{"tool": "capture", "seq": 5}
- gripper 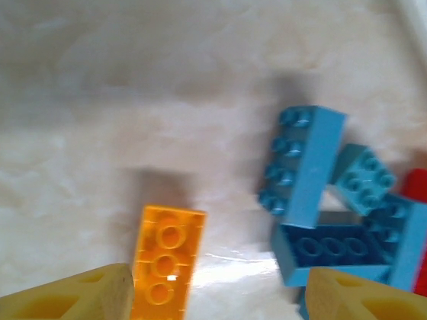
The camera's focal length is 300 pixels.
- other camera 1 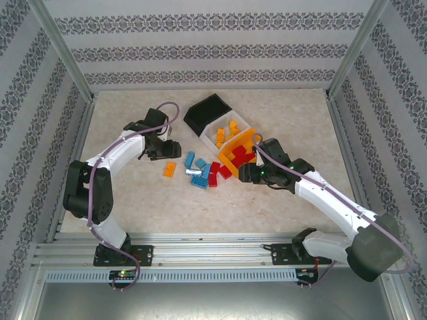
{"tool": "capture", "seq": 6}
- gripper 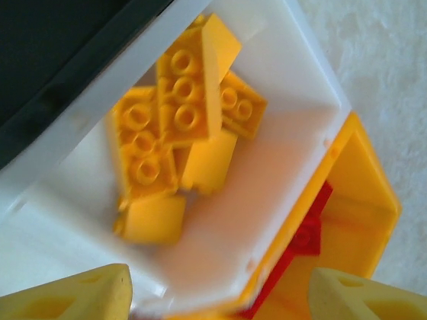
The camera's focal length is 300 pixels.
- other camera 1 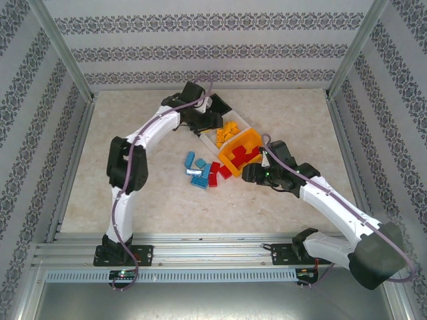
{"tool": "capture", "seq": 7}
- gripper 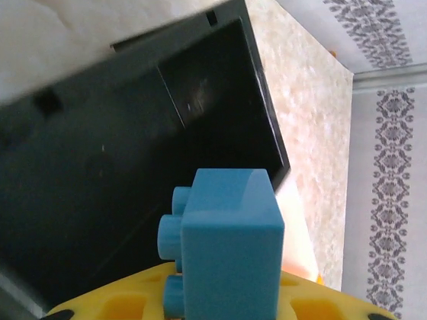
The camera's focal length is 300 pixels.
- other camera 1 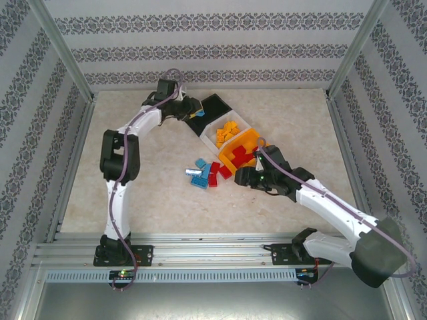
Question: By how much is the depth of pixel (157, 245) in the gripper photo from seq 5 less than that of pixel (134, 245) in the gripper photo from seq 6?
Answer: 3.6 centimeters

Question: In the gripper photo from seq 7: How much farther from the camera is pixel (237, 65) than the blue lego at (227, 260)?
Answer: approx. 13.1 centimeters

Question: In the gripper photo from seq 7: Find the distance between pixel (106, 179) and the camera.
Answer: approx. 18.8 centimeters

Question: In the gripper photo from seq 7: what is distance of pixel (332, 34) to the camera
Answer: approx. 47.3 centimeters

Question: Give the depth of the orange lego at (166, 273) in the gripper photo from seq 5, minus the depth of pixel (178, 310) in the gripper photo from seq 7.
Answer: 9.0 centimeters

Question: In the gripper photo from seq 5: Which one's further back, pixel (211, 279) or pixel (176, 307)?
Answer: pixel (211, 279)

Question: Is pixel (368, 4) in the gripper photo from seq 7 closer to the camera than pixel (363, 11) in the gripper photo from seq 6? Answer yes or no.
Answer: no

